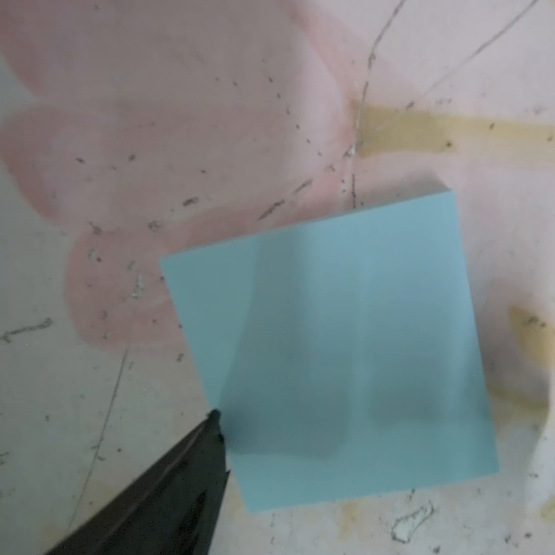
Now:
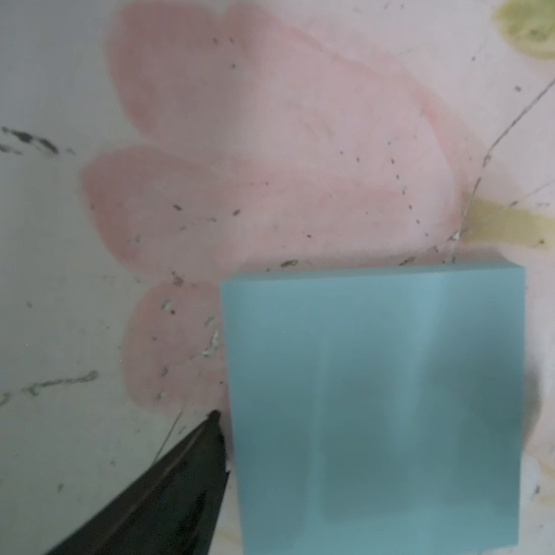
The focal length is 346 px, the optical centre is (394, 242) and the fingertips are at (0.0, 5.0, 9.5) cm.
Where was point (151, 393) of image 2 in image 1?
[98, 334]
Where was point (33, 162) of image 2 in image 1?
out of view
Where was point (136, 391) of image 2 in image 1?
[86, 333]
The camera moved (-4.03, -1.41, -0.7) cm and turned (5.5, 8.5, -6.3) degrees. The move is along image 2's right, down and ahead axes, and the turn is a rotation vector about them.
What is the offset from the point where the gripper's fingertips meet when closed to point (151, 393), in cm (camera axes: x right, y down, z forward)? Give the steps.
Same point in image 1: (98, 334)
Lens distortion: small
Without the rotation = (98, 334) rotated by (-5.5, -8.5, 6.3) degrees = (-29, 346)
Shift in x = -29 - 151 = -180 px
Pixels from centre = -29 - 394 = -423 px
Depth = (focal length * move right - pixels from centre * move ahead) / shift = (346 * (-4.03) - (-423) * (-0.7)) / (-180) = (-1394.38 - 296.1) / (-180) = -1690.48 / (-180) = 9.4 cm
Right of the camera ≈ -6.6 cm
Down from the camera ≈ 3.8 cm
From the fingertips = (right, down, depth) - fingertips = (-6.6, 3.8, 9.4) - (0.0, 5.0, 9.5) = (-6.6, -1.2, -0.1) cm
Between the fingers? no
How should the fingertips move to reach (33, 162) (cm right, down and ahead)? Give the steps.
Same point in image 1: out of view, so can't triangulate
Estimated depth ≈ 8.5 cm
Right of the camera ≈ -8.9 cm
Down from the camera ≈ -1.8 cm
From the fingertips = (right, down, depth) - fingertips = (-8.9, -1.8, 8.5) - (0.0, 5.0, 9.5) = (-8.9, -6.8, -1.0) cm
Between the fingers? no
